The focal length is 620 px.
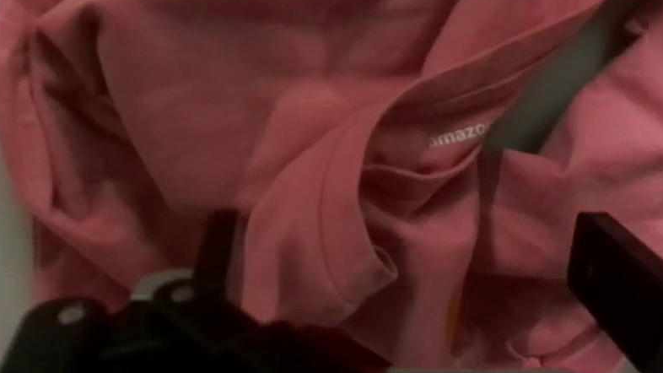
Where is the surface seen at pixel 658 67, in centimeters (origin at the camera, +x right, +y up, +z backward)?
(8.9, 3.3, -17.4)

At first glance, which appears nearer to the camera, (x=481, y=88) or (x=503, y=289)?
(x=481, y=88)

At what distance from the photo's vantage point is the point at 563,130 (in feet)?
0.604

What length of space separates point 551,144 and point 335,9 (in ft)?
0.248

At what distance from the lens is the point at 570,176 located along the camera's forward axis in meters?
0.177

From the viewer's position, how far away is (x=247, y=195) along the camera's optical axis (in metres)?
0.178

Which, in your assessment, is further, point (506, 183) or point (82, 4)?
point (506, 183)

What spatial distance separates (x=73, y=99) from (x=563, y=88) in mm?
146

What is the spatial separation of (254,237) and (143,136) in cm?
4.1

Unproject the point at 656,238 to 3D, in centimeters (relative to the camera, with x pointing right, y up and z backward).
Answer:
(9.1, -1.4, -18.3)

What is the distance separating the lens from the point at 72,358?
9.5 cm

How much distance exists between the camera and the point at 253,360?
0.090 m

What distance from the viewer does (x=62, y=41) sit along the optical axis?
0.152 metres

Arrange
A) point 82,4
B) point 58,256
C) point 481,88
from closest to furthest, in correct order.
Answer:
point 82,4, point 481,88, point 58,256

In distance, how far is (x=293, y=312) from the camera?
170 mm

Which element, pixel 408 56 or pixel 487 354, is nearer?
pixel 408 56

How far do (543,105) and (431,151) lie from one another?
46 mm

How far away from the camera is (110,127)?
17.2 cm

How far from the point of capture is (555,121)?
0.643 ft

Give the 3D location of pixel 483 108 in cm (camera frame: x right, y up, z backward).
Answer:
(4.2, 2.2, -17.4)

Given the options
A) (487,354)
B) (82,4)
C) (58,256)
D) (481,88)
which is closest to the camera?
(82,4)

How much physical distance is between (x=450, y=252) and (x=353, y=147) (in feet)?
0.140
